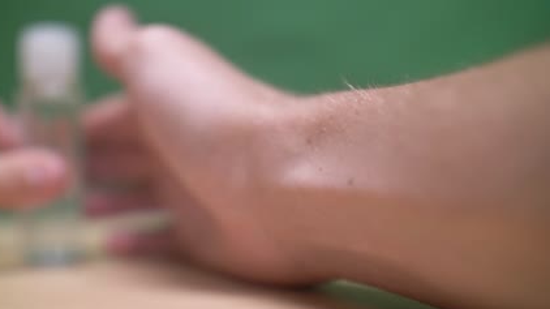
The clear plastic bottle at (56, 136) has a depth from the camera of 34.7cm.
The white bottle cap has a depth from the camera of 32.3cm.
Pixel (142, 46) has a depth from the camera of 29.7cm.
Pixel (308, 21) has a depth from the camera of 38.0cm.
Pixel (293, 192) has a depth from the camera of 24.8cm.
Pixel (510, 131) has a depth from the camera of 20.0cm.
